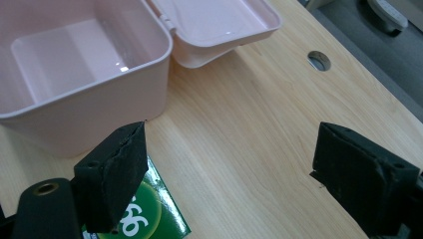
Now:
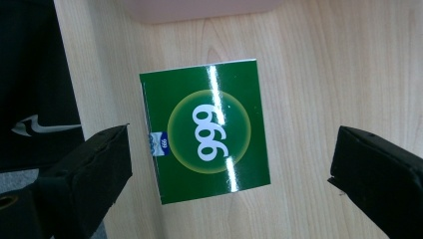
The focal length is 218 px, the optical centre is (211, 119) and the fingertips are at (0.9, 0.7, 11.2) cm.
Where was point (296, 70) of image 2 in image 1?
[197, 143]
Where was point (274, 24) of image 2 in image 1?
[168, 121]
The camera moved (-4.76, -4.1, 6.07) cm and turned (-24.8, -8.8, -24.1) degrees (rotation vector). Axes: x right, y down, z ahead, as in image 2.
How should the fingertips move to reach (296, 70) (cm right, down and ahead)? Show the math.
In image 1: (197, 143)
Lens distortion: small
Without the rotation = (197, 143) rotated by (24.8, 8.8, 24.1) degrees = (242, 48)
Shift in x = 242 - 296 = -54 px
Pixels from centre = 242 - 211 = 31 px
Depth = (focal length * move right - pixels from centre * move ahead) / shift = (218 * (-4.76) - 31 * 6.07) / (-54) = (-1037.68 - 188.17) / (-54) = -1225.85 / (-54) = 22.7 cm
Right of the camera = (x - centre x) * depth / focal length = (296 - 211) * 22.7 / 218 = 8.9 cm
Down from the camera = (y - centre y) * depth / focal length = (70 - 119) * 22.7 / 218 = -5.1 cm
From the fingertips = (right, down, depth) - fingertips = (8.9, -5.1, 22.7) - (0.9, 0.7, 11.2) = (8.0, -5.8, 11.5) cm
Between the fingers? no
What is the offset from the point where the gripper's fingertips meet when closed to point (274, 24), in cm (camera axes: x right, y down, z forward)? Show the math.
In image 1: (168, 121)
Lens distortion: small
Without the rotation = (168, 121) rotated by (24.8, 8.8, 24.1) degrees = (223, 11)
Shift in x = 223 - 274 = -51 px
Pixels from centre = 223 - 211 = 12 px
Depth = (focal length * move right - pixels from centre * move ahead) / shift = (218 * (-4.76) - 12 * 6.07) / (-51) = (-1037.68 - 72.84) / (-51) = -1110.52 / (-51) = 21.8 cm
Right of the camera = (x - centre x) * depth / focal length = (274 - 211) * 21.8 / 218 = 6.3 cm
Down from the camera = (y - centre y) * depth / focal length = (24 - 119) * 21.8 / 218 = -9.5 cm
From the fingertips = (right, down, depth) - fingertips = (6.3, -9.5, 21.8) - (0.9, 0.7, 11.2) = (5.4, -10.2, 10.6) cm
Between the fingers? no
